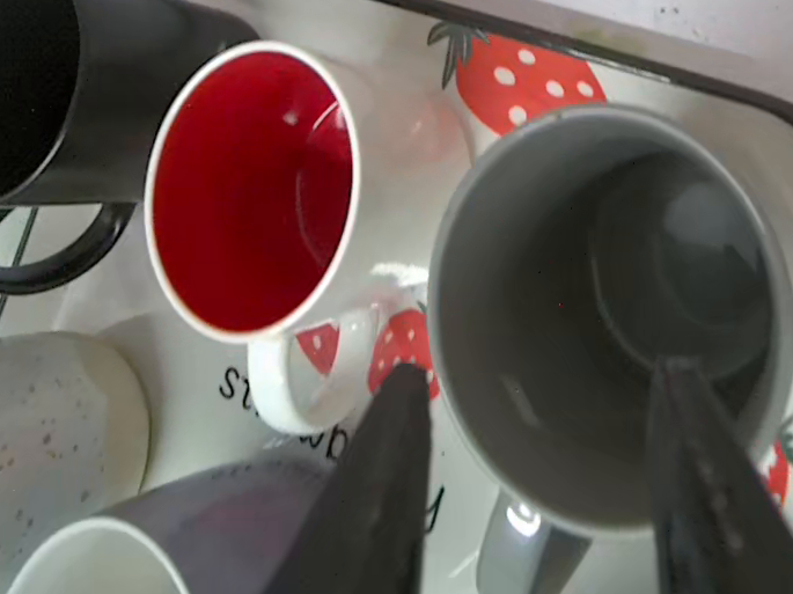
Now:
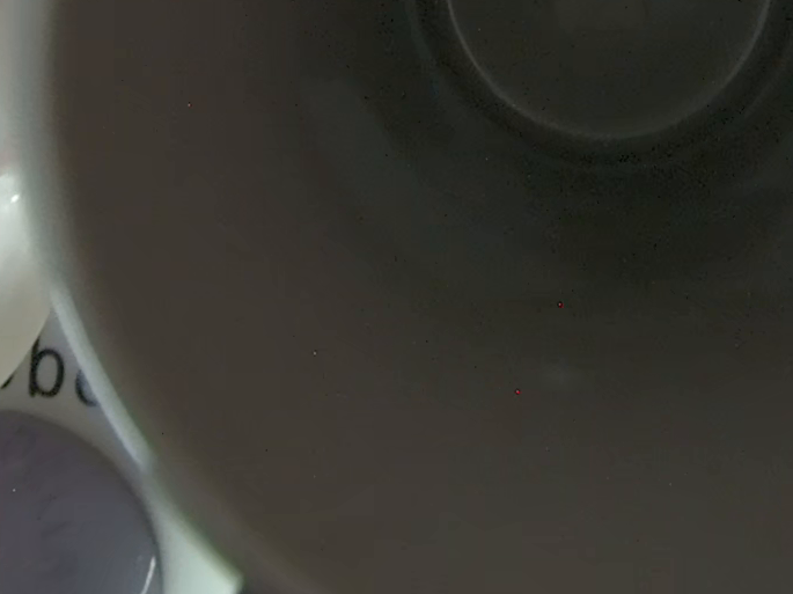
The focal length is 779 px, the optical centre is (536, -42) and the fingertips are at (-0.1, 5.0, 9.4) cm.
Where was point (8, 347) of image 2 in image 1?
[337, 410]
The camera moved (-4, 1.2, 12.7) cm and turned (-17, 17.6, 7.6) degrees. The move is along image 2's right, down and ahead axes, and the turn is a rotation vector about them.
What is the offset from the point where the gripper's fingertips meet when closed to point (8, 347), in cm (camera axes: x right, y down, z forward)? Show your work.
In image 1: (337, 410)
Lens distortion: small, but non-square pixels can throw off triangulation
Depth by eye ≈ 13.8 cm
Right of the camera ≈ -9.3 cm
Down from the camera ≈ 6.4 cm
From the fingertips = (right, down, depth) - fingertips = (-9.3, 6.4, 13.8) - (-0.1, 5.0, 9.4) = (-9.2, 1.4, 4.4) cm
Would closing now pinch that exact spot? no
